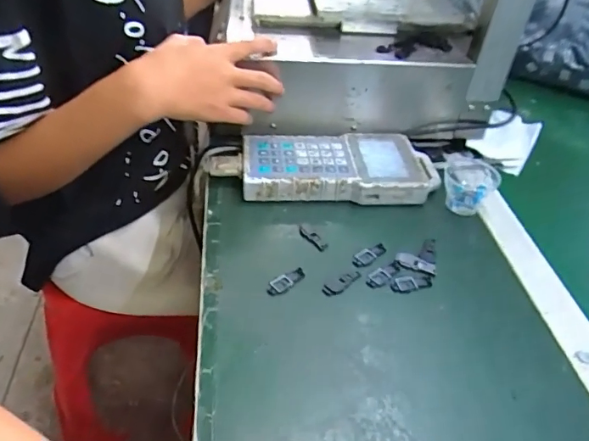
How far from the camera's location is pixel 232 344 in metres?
0.380

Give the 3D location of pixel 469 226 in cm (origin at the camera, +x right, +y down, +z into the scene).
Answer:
(19.4, 0.7, 52.8)

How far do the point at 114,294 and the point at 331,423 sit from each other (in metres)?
0.456

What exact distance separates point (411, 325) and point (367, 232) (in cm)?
11.6

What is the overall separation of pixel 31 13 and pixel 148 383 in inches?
34.25

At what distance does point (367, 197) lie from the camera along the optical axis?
51.8 centimetres

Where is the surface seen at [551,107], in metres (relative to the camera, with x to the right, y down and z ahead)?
(0.418, -0.184, 0.777)

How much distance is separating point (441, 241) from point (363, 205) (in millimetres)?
91

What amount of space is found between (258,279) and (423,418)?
0.177 metres

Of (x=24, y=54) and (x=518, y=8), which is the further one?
(x=518, y=8)

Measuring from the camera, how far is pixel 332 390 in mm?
359

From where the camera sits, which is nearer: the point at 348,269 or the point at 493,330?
the point at 493,330

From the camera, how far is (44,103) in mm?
467

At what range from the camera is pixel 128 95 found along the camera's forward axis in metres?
0.451

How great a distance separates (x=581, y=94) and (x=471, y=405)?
0.642 m

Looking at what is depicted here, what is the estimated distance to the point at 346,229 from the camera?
0.493m

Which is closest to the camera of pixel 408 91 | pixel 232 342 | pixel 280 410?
pixel 280 410

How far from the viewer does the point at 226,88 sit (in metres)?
0.486

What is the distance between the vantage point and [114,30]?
0.517 metres

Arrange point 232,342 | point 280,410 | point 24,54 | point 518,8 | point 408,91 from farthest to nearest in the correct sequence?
point 408,91 → point 518,8 → point 24,54 → point 232,342 → point 280,410

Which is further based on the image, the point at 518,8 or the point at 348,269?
the point at 518,8

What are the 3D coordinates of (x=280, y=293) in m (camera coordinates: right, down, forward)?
(-0.012, 0.065, 0.425)

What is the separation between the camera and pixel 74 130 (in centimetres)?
46.8
